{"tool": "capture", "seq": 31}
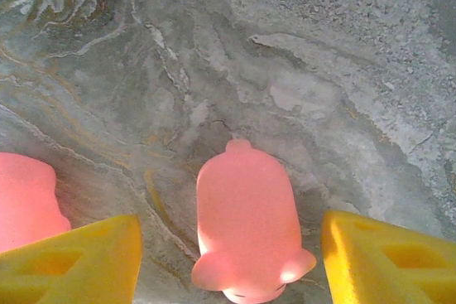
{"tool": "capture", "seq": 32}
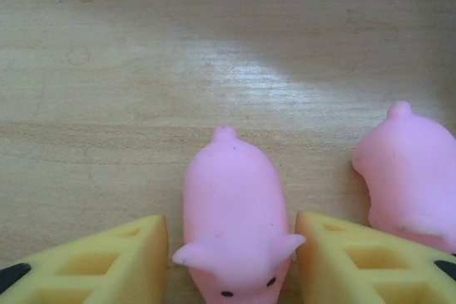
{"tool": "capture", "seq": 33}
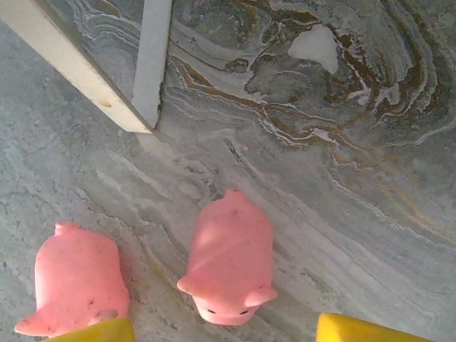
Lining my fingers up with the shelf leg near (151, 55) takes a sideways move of 0.030 m left.
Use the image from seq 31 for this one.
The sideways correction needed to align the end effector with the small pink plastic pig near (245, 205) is 0.004 m right.
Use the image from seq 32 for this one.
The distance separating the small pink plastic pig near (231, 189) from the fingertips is 0.022 m.
